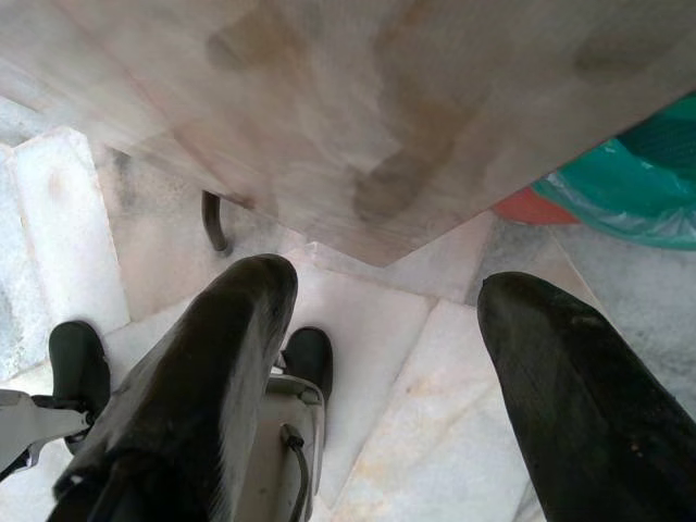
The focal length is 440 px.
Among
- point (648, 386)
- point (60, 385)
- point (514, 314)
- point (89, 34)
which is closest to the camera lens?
point (648, 386)

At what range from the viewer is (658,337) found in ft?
2.10

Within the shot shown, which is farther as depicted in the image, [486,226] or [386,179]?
[486,226]

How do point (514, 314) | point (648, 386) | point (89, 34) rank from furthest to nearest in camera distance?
point (89, 34), point (514, 314), point (648, 386)

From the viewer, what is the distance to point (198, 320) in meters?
0.07

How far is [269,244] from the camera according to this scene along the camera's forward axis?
639mm

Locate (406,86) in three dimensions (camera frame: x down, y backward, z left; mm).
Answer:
(-37, -94, -13)

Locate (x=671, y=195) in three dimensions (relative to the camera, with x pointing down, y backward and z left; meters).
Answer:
(-0.056, -0.402, -0.301)

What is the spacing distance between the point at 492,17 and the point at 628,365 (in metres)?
0.05

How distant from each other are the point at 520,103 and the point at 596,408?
0.06 m

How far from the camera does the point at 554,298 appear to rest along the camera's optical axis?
0.260 ft

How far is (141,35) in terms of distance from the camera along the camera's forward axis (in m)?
0.12

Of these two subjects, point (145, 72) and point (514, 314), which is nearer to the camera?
point (514, 314)

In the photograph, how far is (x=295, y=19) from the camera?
8.6 cm

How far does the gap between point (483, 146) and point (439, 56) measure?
37 mm

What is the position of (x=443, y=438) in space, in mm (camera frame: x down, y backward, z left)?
(265, -631, -140)

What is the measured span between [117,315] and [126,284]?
0.05 m

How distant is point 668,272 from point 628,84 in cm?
72.4

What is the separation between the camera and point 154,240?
25.11 inches

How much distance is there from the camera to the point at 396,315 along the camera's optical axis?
63.7 centimetres

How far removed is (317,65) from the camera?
0.10 meters

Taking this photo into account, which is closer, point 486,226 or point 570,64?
point 570,64

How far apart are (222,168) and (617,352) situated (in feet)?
0.74
